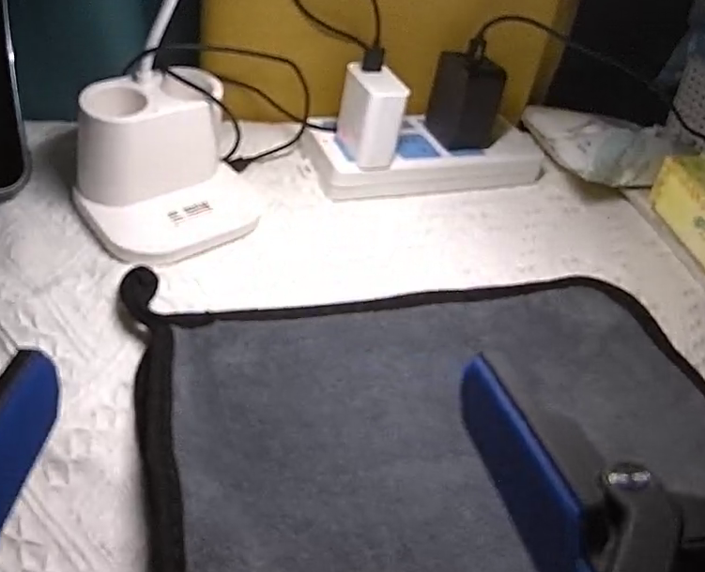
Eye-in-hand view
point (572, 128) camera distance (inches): 18
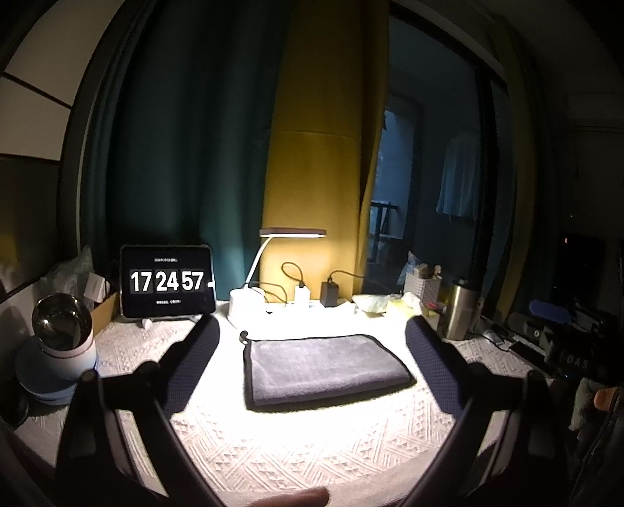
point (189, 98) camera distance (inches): 19
